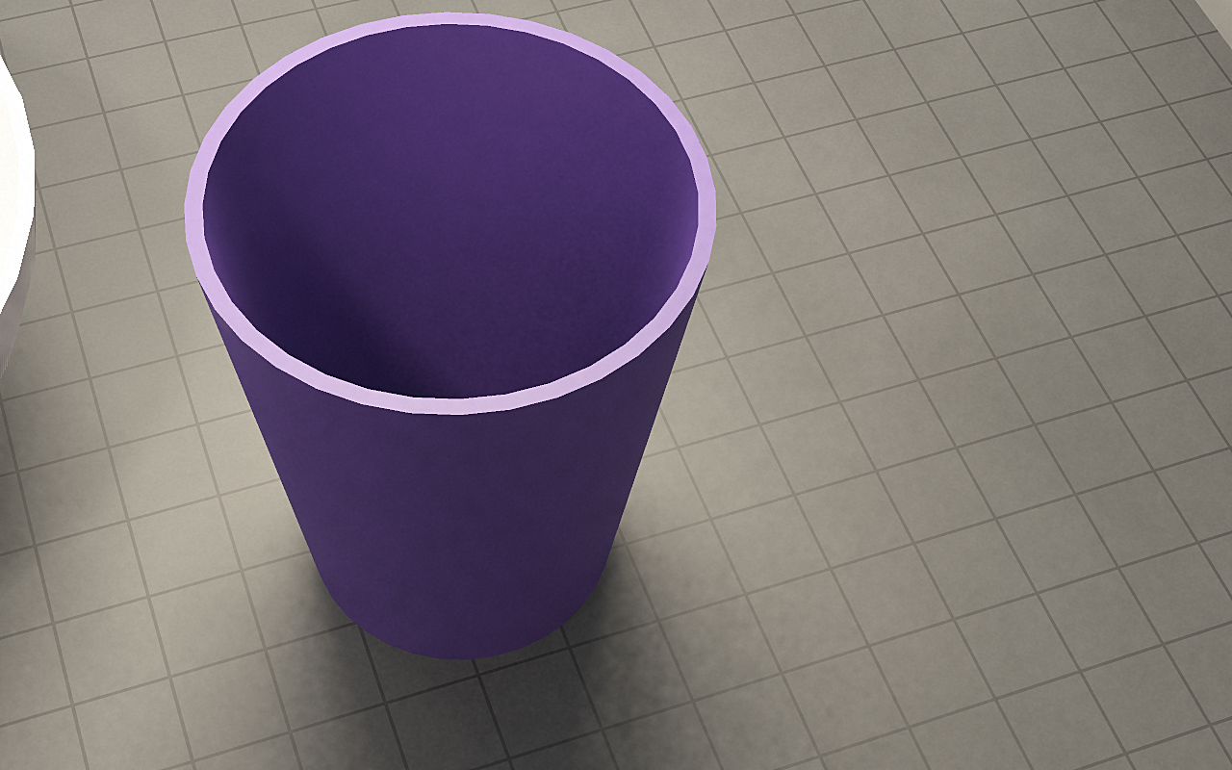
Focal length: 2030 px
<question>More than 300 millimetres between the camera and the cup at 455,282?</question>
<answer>yes</answer>
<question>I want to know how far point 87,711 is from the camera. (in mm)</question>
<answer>395 millimetres</answer>
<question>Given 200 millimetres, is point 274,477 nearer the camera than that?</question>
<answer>no</answer>
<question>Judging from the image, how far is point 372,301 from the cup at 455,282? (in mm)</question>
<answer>17 millimetres</answer>
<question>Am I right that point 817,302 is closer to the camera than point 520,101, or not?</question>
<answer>no</answer>
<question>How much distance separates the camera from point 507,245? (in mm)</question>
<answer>402 millimetres</answer>
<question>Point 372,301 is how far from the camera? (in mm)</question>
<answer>406 millimetres</answer>
